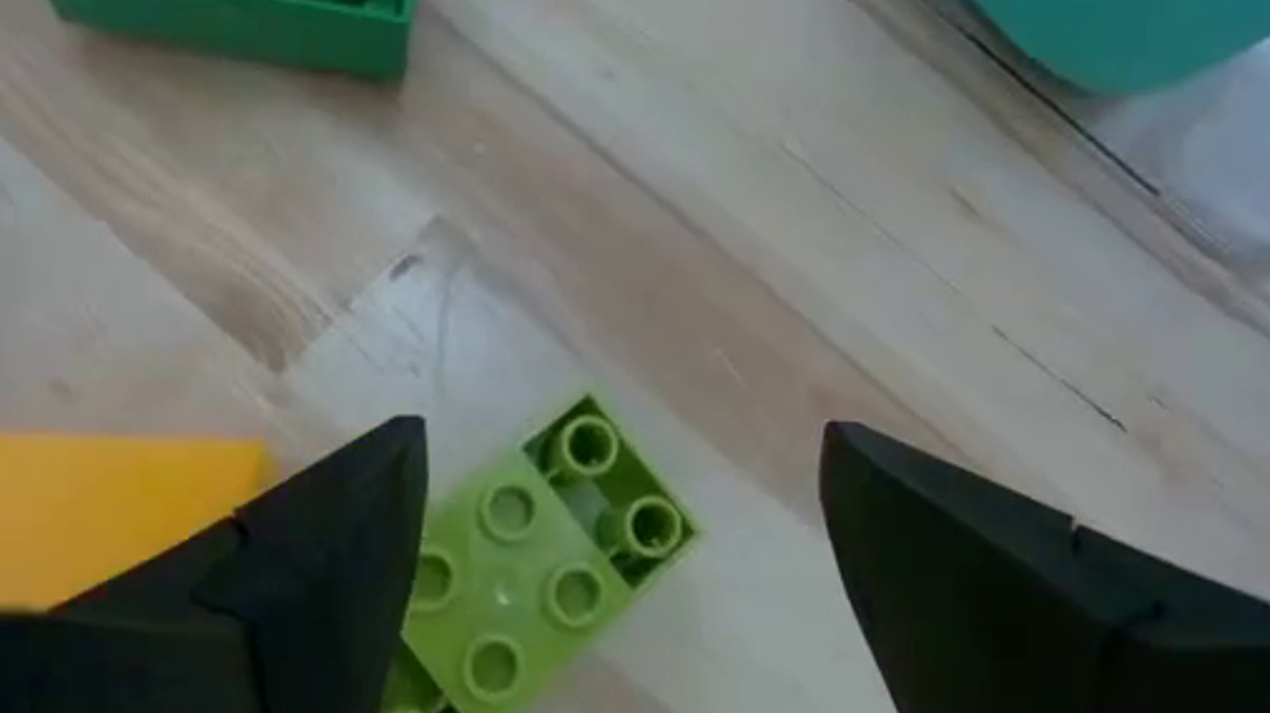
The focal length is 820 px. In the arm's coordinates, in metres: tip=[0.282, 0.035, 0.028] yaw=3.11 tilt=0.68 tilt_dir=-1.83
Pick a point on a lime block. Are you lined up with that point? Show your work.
Lime block: pixel (513, 586)
Going straight down, the gripper lands at: (586, 470)
Error right in the picture ≈ -0.012 m
Error up in the picture ≈ -0.017 m
Picture right, in the arm's axes = (cos(yaw), sin(yaw)) = (cos(3.11), sin(3.11)) = (-1.000, 0.032)
Picture up, in the arm's axes = (-sin(yaw), cos(yaw)) = (-0.032, -1.000)
Move = error right × picture right + error up × picture up = -0.012 × (-1.000, 0.032) + (-0.017) × (-0.032, -1.000) = (0.013, 0.017) m
New position = tip + move = (0.282, 0.035) + (0.013, 0.017) = (0.295, 0.052) m
Distance to move = √(0.013² + 0.017²) = 0.021 m
Lined up (within 0.02 m)? 0.021 ≥ 0.02, so no
